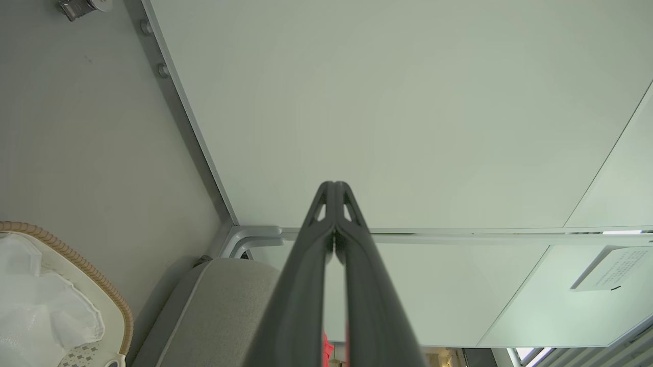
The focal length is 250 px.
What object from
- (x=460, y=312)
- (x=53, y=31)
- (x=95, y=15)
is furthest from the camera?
(x=460, y=312)

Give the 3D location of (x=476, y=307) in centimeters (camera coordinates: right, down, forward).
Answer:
(63.9, 55.8, 104.8)

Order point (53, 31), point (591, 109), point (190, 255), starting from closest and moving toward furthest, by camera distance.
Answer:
point (53, 31) < point (591, 109) < point (190, 255)

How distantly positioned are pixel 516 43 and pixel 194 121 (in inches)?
29.47

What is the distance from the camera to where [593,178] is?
629 mm

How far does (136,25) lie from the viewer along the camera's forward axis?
1.645 ft

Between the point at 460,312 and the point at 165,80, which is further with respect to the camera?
the point at 460,312

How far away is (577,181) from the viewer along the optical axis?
639 millimetres

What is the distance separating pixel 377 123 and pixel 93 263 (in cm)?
63.7

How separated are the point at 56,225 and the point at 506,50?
2.747 ft

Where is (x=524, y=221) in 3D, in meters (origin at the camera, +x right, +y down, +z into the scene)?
(0.602, 0.138, 0.749)

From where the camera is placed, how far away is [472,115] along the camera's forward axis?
567 millimetres

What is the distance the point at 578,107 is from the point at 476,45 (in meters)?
0.284

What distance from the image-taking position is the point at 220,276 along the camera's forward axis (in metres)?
0.603

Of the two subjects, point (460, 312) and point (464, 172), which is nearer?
point (464, 172)

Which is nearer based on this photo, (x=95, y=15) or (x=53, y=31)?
(x=53, y=31)

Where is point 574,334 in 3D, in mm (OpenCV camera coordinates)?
(1174, 750, 1113)

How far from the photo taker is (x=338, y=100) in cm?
59.0

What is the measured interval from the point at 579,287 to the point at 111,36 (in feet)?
5.211

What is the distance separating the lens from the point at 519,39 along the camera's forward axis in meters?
0.460

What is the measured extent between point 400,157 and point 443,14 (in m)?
0.330

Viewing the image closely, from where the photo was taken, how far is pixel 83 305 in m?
0.331

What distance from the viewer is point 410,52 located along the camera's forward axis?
50.6cm
